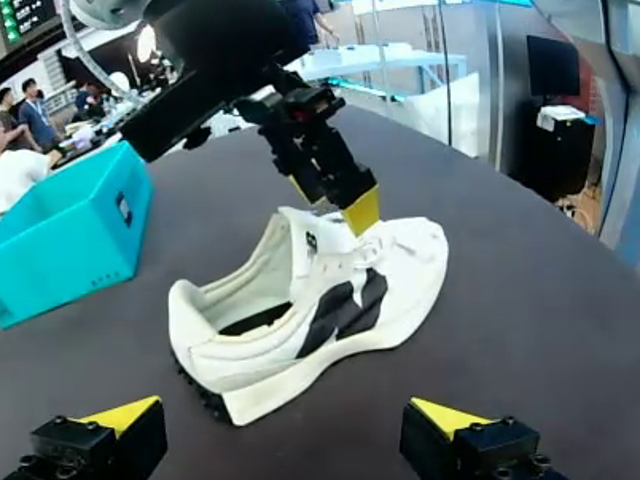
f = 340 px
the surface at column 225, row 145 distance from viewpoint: 89.6 cm
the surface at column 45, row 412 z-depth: 25.0 cm
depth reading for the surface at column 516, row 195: 48.6 cm
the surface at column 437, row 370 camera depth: 26.6 cm
